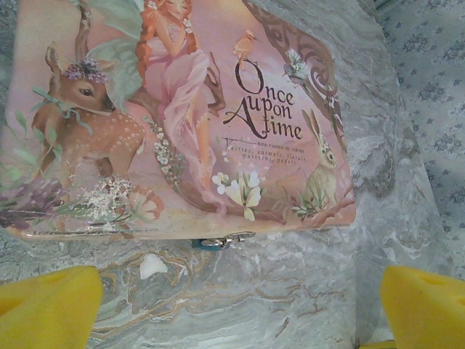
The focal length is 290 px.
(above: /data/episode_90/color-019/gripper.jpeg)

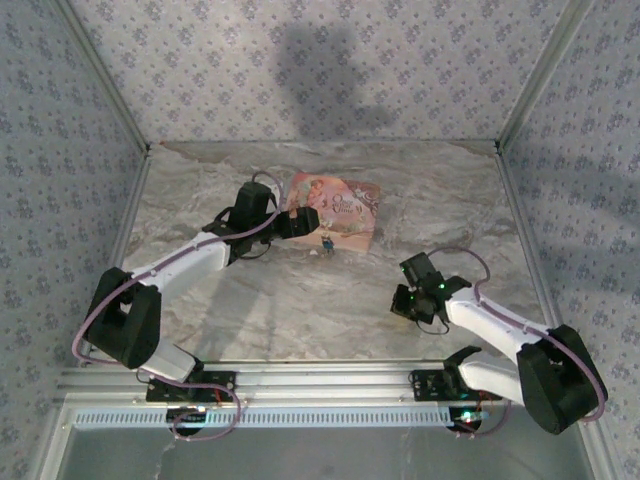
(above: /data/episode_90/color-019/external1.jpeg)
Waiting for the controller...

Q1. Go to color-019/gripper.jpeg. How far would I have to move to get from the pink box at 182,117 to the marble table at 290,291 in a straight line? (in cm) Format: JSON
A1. {"value_cm": 22.0}

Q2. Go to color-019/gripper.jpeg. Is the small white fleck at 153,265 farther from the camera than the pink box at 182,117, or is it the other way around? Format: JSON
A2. {"value": "small white fleck"}

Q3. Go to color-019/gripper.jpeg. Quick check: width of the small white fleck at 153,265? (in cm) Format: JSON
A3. {"value_cm": 1.8}

